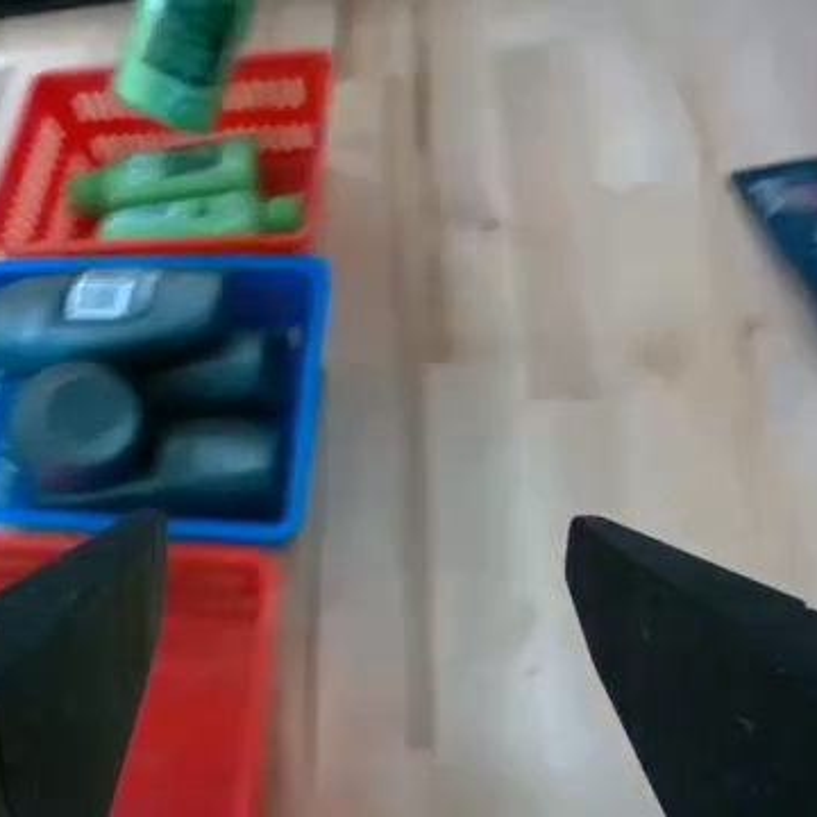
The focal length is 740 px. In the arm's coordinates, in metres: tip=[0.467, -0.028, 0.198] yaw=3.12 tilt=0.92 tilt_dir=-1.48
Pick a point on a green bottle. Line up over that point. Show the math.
Green bottle: pixel (191, 53)
Going straight down, the gripper lands at: (403, 737)
Offset right in the image ≈ -0.056 m
Offset up in the image ≈ 0.205 m
Image right, in the arm's axes = (cos(yaw), sin(yaw)) = (cos(3.12), sin(3.12)) = (-1.000, 0.022)
Image up, in the arm's axes = (-sin(yaw), cos(yaw)) = (-0.022, -1.000)
Move = offset right · image right + offset up · image up = -0.056 · (-1.000, 0.022) + 0.205 · (-0.022, -1.000) = (0.051, -0.206) m
Goal = tip + move = (0.467, -0.028) + (0.051, -0.206) = (0.518, -0.234) m
Distance to move = √(0.051² + (-0.206)²) = 0.212 m
Lined up before the move (within 0.02 m)? 0.212 ≥ 0.02, so no
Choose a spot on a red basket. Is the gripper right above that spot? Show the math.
Red basket: pixel (80, 128)
Going straight down, the gripper lands at: (403, 737)
Offset right in the image ≈ -0.145 m
Offset up in the image ≈ 0.289 m
Image right, in the arm's axes = (cos(yaw), sin(yaw)) = (cos(3.12), sin(3.12)) = (-1.000, 0.022)
Image up, in the arm's axes = (-sin(yaw), cos(yaw)) = (-0.022, -1.000)
Move = offset right · image right + offset up · image up = -0.145 · (-1.000, 0.022) + 0.289 · (-0.022, -1.000) = (0.139, -0.292) m
Goal = tip + move = (0.467, -0.028) + (0.139, -0.292) = (0.606, -0.320) m
Distance to move = √(0.139² + (-0.292)²) = 0.323 m
Lined up (within 0.02 m)? 0.323 ≥ 0.02, so no
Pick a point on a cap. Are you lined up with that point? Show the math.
Cap: pixel (282, 216)
Going straight down, the gripper lands at: (403, 737)
Offset right in the image ≈ -0.039 m
Offset up in the image ≈ 0.217 m
Image right, in the arm's axes = (cos(yaw), sin(yaw)) = (cos(3.12), sin(3.12)) = (-1.000, 0.022)
Image up, in the arm's axes = (-sin(yaw), cos(yaw)) = (-0.022, -1.000)
Move = offset right · image right + offset up · image up = -0.039 · (-1.000, 0.022) + 0.217 · (-0.022, -1.000) = (0.034, -0.218) m
Goal = tip + move = (0.467, -0.028) + (0.034, -0.218) = (0.501, -0.246) m
Distance to move = √(0.034² + (-0.218)²) = 0.221 m
Lined up (within 0.02 m)? 0.221 ≥ 0.02, so no
